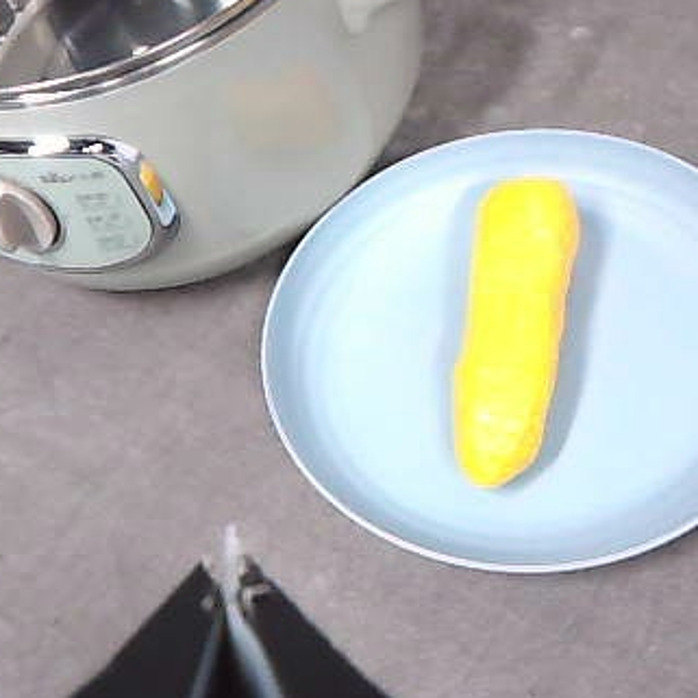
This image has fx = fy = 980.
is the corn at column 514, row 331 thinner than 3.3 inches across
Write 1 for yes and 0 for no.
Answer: 1
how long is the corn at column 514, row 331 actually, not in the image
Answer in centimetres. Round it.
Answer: ~13 centimetres
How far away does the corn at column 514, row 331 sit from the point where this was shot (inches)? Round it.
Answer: ~14 inches
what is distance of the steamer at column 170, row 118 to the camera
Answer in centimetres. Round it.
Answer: ~36 centimetres
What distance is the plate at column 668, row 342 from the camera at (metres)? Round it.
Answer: ~0.38 metres
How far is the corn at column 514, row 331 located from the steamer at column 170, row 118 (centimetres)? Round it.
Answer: ~15 centimetres
